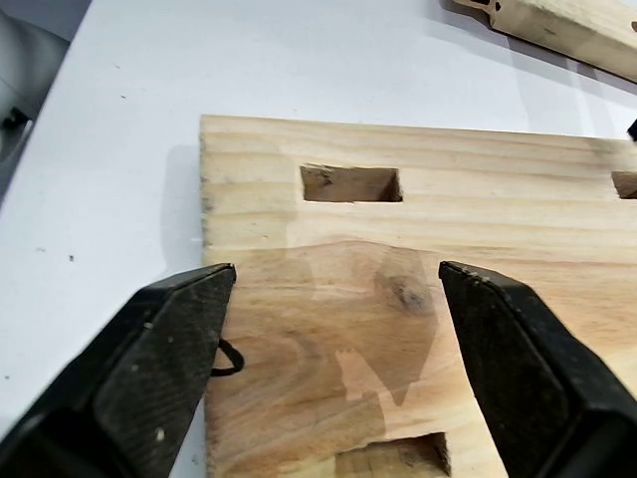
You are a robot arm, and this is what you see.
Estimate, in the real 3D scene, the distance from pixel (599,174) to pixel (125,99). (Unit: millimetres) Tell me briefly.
The Euclidean distance from pixel (599,174) to pixel (125,99) measures 220 millimetres.

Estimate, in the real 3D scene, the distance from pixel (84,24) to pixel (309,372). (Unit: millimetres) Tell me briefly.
The Euclidean distance from pixel (84,24) to pixel (309,372) measures 191 millimetres.

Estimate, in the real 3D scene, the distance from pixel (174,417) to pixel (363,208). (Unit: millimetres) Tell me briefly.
The Euclidean distance from pixel (174,417) to pixel (363,208) measures 87 millimetres.

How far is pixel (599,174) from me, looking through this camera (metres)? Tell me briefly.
The distance from the camera to pixel (599,174) is 0.141 metres.

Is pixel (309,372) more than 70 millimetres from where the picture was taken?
Yes

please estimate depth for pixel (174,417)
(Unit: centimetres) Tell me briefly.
The distance between the lens and pixel (174,417) is 6.6 centimetres.

